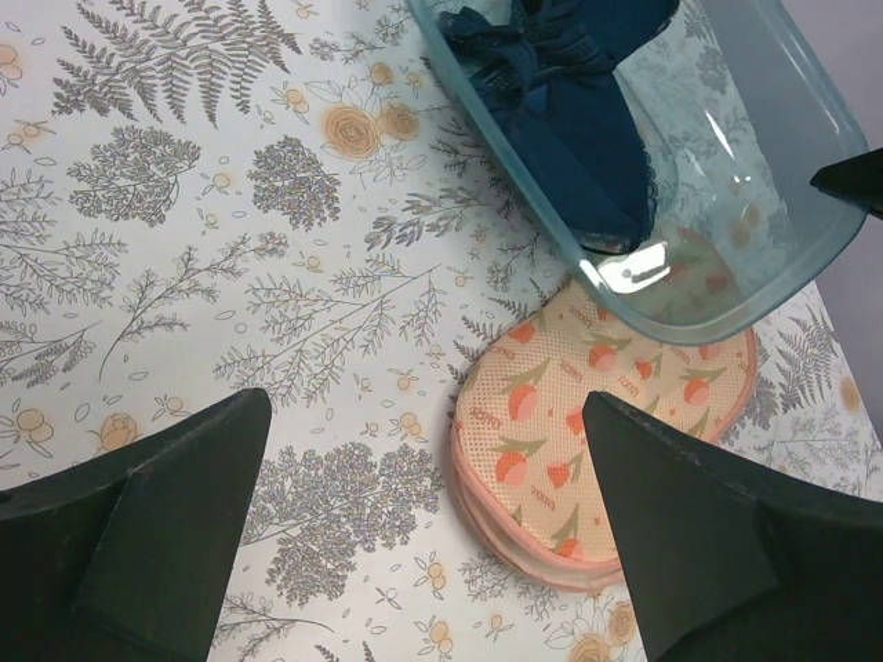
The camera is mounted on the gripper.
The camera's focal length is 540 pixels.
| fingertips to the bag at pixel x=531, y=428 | 0.228 m |
